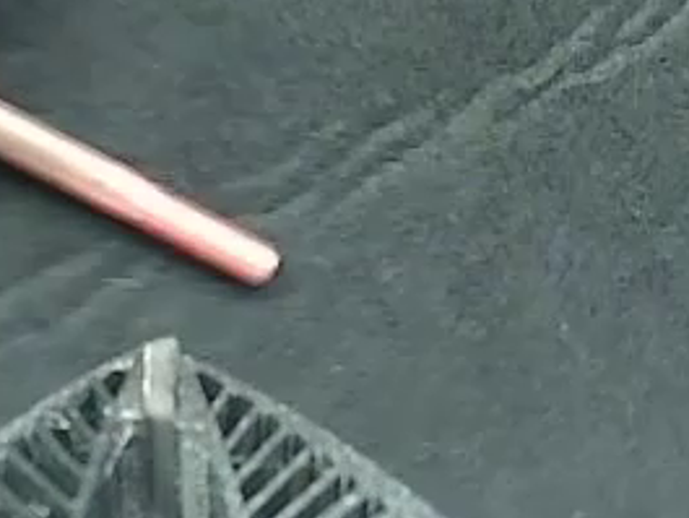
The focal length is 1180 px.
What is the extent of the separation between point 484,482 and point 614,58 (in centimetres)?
8.9

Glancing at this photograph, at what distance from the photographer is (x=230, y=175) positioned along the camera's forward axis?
214mm

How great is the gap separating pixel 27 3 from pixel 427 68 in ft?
0.251

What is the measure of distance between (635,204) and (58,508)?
163 millimetres

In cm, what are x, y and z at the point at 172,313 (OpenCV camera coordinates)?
(-3.0, 1.0, 20.8)

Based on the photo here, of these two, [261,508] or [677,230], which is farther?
[677,230]

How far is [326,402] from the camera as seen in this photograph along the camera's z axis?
215mm

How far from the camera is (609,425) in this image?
233 mm

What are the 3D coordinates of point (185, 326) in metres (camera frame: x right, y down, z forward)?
(-0.028, 0.012, 0.208)

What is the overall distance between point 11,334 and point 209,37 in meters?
0.065

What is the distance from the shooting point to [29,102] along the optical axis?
0.670 ft

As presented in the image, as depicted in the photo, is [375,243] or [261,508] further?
[375,243]

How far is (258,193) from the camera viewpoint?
21.6cm

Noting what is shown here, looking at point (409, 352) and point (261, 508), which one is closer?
point (261, 508)

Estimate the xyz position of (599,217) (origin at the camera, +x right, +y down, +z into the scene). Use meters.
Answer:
(0.050, -0.008, 0.238)

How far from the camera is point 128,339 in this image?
0.205 metres

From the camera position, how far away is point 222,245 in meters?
0.206

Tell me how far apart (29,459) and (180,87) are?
11.4 cm

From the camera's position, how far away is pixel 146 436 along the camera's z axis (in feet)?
0.398

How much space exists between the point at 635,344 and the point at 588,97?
50 mm

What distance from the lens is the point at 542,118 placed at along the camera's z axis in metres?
0.236
